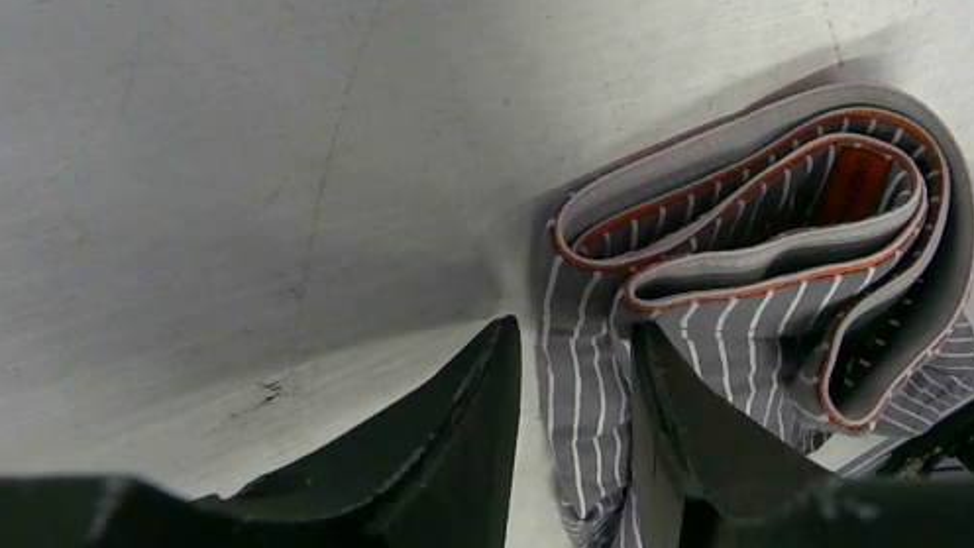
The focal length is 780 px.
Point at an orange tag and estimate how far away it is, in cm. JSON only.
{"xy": [859, 171], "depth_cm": 15.6}
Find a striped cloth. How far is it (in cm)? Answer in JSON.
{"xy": [794, 240], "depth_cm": 14.4}
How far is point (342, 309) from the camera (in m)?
0.132
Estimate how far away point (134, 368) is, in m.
0.116
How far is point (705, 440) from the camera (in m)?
0.087
